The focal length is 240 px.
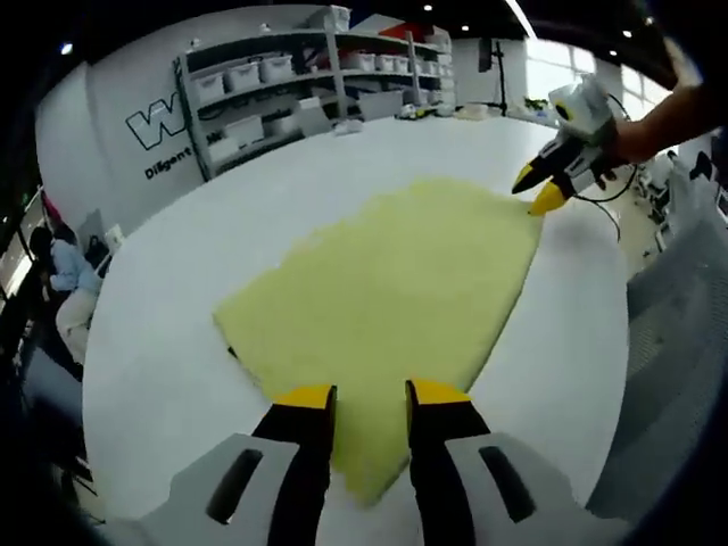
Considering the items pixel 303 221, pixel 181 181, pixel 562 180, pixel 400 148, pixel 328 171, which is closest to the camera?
pixel 562 180

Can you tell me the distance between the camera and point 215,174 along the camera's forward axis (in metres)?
1.59

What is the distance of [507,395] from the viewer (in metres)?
0.12

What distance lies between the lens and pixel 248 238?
32.4cm

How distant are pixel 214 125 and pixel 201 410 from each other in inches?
107.10

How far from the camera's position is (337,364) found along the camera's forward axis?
16.0 centimetres

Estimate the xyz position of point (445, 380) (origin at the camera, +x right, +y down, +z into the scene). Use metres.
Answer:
(0.049, 0.070, 0.140)

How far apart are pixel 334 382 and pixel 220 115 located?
278.7cm

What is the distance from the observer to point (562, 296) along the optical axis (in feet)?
0.57

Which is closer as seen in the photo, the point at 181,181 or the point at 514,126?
the point at 514,126

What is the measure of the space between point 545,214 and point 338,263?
0.30m

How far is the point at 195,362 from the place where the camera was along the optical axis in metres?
0.17

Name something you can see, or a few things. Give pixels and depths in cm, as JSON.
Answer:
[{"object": "big round white table", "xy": [171, 296], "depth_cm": 24.9}]

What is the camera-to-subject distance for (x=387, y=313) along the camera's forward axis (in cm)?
18.9

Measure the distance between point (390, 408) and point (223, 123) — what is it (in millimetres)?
2809

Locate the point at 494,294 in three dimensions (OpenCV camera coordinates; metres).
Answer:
(0.107, 0.018, 0.188)

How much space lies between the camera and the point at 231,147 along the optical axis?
159.7cm

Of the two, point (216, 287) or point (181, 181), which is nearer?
point (216, 287)
